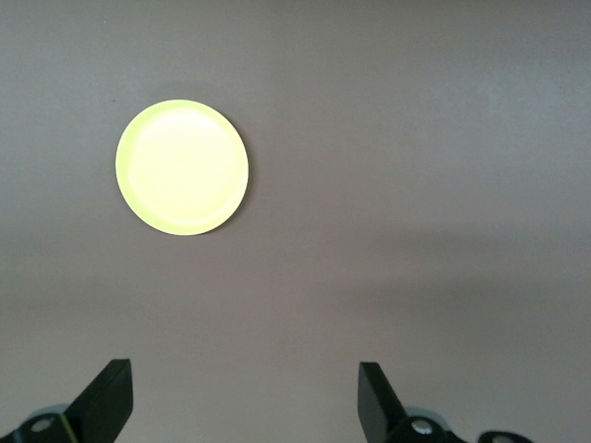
- the yellow plate at (x=180, y=157) horizontal side vs hand: left
- TCP approach distance the yellow plate at (x=180, y=157): 38.3 centimetres
- the yellow plate at (x=180, y=157) vert. offset from the gripper's centerline, wrist cam: 11.8 centimetres up
